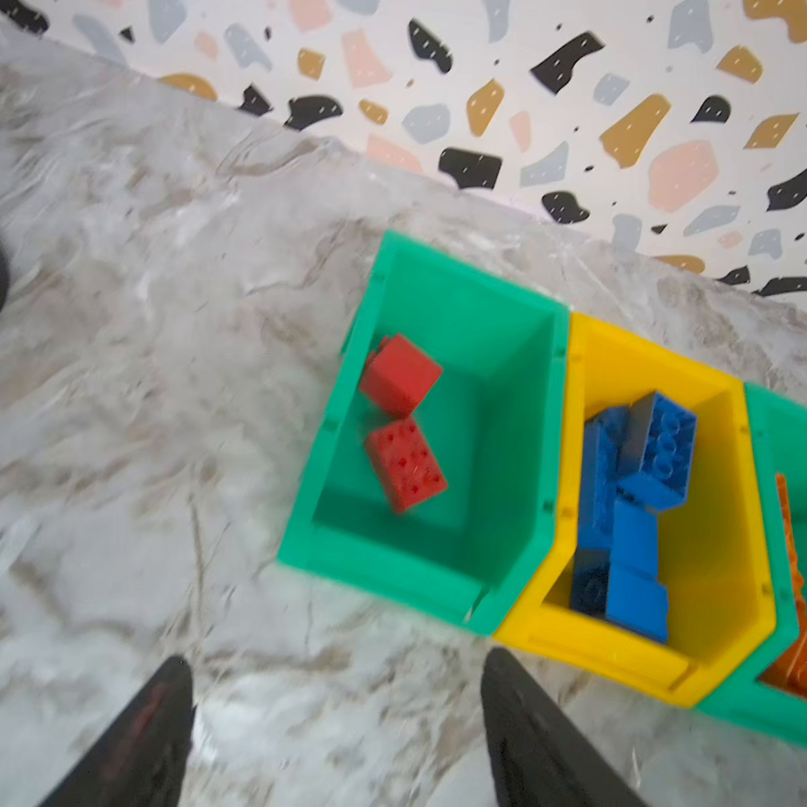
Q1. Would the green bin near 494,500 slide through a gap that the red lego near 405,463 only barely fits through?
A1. no

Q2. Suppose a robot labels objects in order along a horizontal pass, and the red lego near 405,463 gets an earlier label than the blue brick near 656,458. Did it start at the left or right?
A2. left

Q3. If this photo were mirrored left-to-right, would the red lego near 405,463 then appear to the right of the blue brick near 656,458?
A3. yes

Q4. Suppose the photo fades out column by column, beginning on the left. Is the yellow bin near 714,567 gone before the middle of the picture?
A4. no

